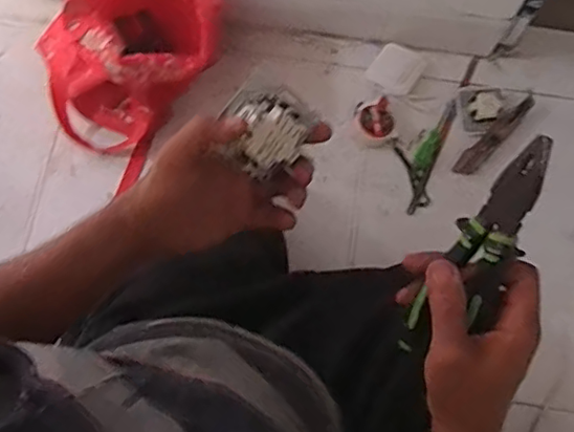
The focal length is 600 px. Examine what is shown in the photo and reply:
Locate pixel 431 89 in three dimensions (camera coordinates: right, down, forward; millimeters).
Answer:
(236, -207, 992)

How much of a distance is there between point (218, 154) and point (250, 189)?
1.75 inches

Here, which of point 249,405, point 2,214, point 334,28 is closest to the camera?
point 249,405

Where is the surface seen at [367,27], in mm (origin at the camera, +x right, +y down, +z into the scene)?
(140, -328, 1056)

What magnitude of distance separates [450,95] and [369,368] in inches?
21.06

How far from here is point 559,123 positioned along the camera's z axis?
3.190 ft

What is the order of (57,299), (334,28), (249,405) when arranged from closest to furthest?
(249,405) → (57,299) → (334,28)

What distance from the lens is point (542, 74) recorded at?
0.995m

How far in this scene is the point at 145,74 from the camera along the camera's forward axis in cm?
82.4

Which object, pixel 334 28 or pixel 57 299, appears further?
pixel 334 28

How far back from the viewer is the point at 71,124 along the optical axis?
0.967 metres

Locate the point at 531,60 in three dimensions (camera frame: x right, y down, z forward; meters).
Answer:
(0.405, -0.257, 1.001)

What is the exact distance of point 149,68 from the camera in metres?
0.822

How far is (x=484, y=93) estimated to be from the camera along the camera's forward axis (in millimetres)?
958

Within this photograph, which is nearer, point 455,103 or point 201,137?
point 201,137

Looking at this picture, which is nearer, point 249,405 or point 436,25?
point 249,405

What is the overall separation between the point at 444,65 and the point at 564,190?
0.278 metres

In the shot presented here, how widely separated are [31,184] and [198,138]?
63.0cm

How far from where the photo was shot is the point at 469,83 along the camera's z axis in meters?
0.986

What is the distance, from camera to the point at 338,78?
100.0 cm

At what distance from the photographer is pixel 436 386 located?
1.296 feet

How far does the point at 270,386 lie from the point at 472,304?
0.487 ft

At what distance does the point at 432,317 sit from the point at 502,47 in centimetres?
74.7
